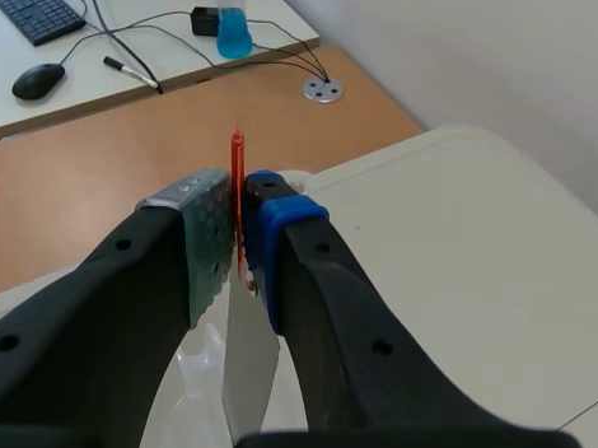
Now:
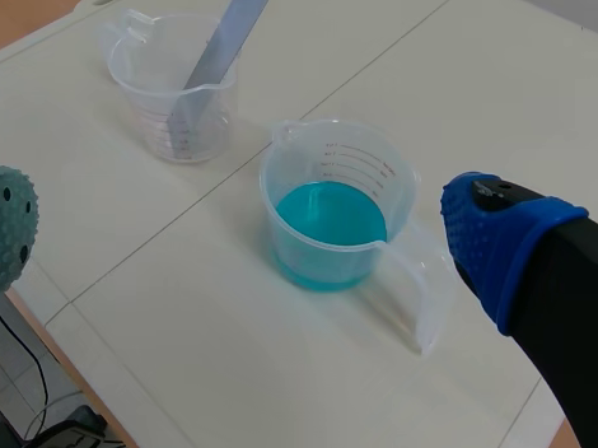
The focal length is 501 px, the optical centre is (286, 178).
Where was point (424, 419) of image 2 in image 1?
out of view
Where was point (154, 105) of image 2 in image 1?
out of view
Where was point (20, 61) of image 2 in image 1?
hidden
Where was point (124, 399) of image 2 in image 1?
out of view
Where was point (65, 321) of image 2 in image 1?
out of view
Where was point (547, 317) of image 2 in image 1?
on the gripper
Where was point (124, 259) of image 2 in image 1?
out of view
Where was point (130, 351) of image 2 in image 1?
out of view
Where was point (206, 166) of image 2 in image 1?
out of view
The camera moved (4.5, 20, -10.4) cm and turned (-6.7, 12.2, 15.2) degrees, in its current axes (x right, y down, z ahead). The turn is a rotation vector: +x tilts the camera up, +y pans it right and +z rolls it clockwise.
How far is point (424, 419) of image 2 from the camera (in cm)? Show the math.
In image 1: out of view, so can't triangulate
Depth by eye ~ 30.1 cm
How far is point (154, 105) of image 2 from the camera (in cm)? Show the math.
In image 1: out of view, so can't triangulate
Depth by eye ~ 34.2 cm
